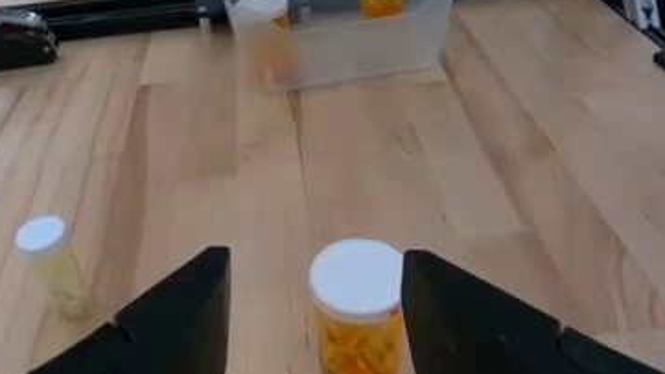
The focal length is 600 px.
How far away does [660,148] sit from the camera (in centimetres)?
44.6

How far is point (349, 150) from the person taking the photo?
45.5 cm

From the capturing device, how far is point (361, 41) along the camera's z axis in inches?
20.05

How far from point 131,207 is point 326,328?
0.201 meters

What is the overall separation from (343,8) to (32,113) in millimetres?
328

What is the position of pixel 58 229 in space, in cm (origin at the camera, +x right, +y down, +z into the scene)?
(-14.6, 2.3, 30.4)

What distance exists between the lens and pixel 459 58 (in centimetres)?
55.9

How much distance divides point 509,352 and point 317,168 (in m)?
0.371

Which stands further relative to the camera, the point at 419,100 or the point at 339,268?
the point at 419,100

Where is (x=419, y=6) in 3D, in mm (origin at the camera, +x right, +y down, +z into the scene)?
(77, -165, 551)

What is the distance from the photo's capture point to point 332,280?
268 millimetres

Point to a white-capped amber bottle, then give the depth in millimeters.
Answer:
(356, 310), 256 millimeters

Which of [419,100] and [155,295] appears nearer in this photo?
[155,295]

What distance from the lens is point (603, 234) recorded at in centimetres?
38.2

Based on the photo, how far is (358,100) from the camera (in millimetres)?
508

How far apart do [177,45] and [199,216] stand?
0.271 meters

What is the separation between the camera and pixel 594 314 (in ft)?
1.099

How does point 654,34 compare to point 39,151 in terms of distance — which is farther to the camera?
point 654,34
